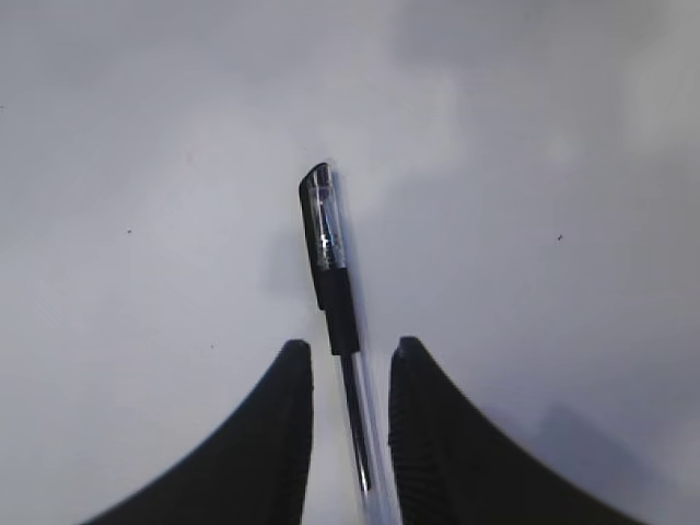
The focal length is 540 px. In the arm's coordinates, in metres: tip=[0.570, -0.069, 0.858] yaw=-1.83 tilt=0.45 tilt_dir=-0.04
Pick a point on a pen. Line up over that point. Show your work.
Pen: at (334, 295)
Where the gripper would land: (364, 314)
Error right in the image: about -0.010 m
Error up in the image: about 0.008 m
Image right, in the arm's axes = (cos(yaw), sin(yaw)) = (cos(-1.83), sin(-1.83)) = (-0.256, -0.967)
Image up, in the arm's axes = (-sin(yaw), cos(yaw)) = (0.967, -0.256)
Move = error right * image right + error up * image up = -0.010 * (-0.256, -0.967) + 0.008 * (0.967, -0.256) = (0.010, 0.008) m
Goal = tip + move = (0.570, -0.069) + (0.010, 0.008) = (0.580, -0.061) m
Distance to move = sqrt(0.010^2 + 0.008^2) = 0.013 m
Already lined up (within 0.02 m)? 0.013 < 0.02, so yes
